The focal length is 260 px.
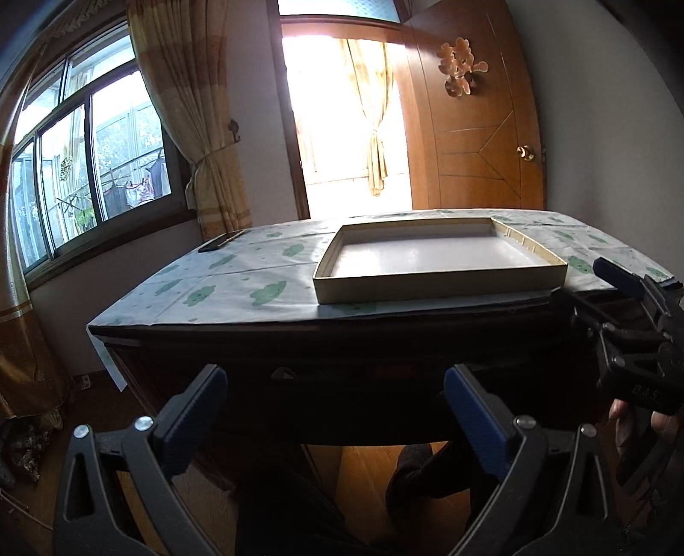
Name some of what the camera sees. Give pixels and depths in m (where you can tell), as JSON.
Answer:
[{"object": "small handle", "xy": [282, 373]}, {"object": "tied curtain", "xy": [193, 128], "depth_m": 0.883}, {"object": "phone", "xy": [220, 242]}, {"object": "shallow cardboard tray", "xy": [440, 265]}, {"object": "open wooden door", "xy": [479, 128], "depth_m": 0.875}, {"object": "window", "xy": [90, 171]}]

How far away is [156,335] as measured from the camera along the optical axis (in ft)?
0.89

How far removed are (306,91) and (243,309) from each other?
2.79 metres

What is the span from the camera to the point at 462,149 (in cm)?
101.6

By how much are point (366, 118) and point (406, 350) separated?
294.3 cm

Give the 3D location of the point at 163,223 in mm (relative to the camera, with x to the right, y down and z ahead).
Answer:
(-830, -336, 1033)

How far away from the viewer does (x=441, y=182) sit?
123.7 centimetres

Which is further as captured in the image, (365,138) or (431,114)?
(365,138)

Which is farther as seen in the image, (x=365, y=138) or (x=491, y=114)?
(x=365, y=138)

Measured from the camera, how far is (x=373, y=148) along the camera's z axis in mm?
2553

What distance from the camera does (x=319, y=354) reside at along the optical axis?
0.24 metres

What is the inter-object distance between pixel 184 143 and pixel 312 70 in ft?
6.79

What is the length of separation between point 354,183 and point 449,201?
168.3 centimetres

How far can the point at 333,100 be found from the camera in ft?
7.33

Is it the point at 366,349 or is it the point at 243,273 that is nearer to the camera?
the point at 366,349

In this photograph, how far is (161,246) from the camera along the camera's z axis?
3.518 feet

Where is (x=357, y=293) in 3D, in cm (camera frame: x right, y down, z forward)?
(2.2, 0.1, 25.3)

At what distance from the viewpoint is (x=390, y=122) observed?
2.47m
